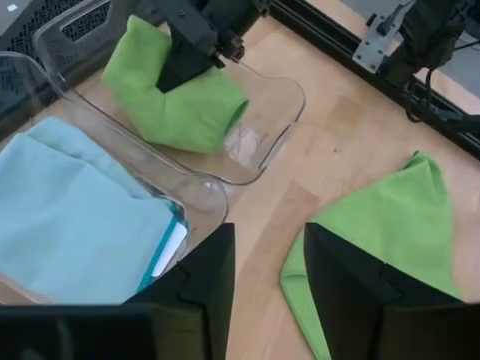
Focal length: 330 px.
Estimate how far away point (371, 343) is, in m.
0.063
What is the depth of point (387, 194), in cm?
47.7
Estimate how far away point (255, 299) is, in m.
0.364
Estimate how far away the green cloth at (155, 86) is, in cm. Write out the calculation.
Real size ≈ 13.9 cm
Edge pixels: (111, 56), (226, 135)
Size in the image = √((226 - 111)² + (135 - 56)²) = 140 px
Distance = focal length × real size / size in the image = 330 × 13.9 / 140 = 32.8 cm
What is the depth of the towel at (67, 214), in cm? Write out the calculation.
Real size ≈ 13.5 cm
Edge pixels: (14, 280), (112, 159)
Size in the image = √((112 - 14)² + (280 - 159)²) = 156 px
Distance = focal length × real size / size in the image = 330 × 13.5 / 156 = 28.6 cm
